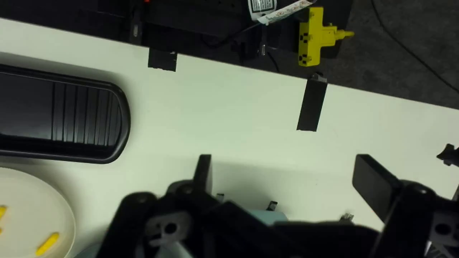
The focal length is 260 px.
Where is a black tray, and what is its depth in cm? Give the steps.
Location: (66, 115)
Endpoints: (59, 159), (66, 75)
Size in pixels = √((66 − 59)² + (159 − 75)²) = 84 px
Physical size ≈ 14.8 cm
Distance from the camera = focal length × physical size ÷ size in pixels = 260 × 14.8 ÷ 84 = 45.8 cm
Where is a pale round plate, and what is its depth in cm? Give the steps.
Location: (38, 215)
Endpoints: (5, 212), (72, 212)
Size in pixels = 72 − 5 = 67 px
Physical size ≈ 12.1 cm
Distance from the camera = focal length × physical size ÷ size in pixels = 260 × 12.1 ÷ 67 = 47.0 cm
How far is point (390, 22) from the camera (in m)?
1.389
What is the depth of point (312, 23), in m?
0.483
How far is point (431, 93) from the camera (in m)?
1.586
